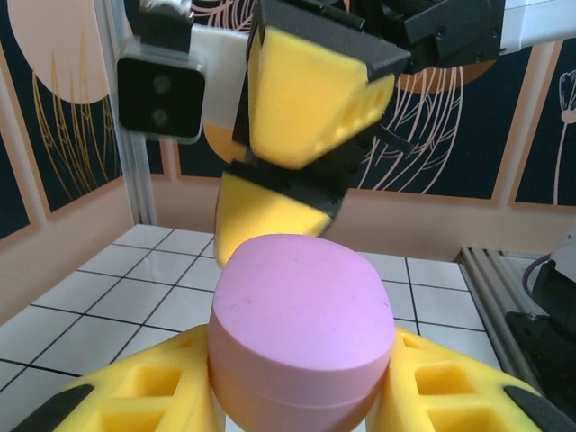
The spot at pixel (514, 112) appears at a camera distance of 63.4 centimetres.
The distance from the camera to the spot at pixel (553, 284) is 41.7 centimetres.
Of the two, the spot at pixel (225, 184) and the spot at pixel (103, 76), the farther is the spot at pixel (103, 76).
The distance from the camera to the spot at pixel (375, 173) is 72.9 centimetres.
The distance between the camera and the spot at pixel (548, 159) comes out to 65.3 centimetres.
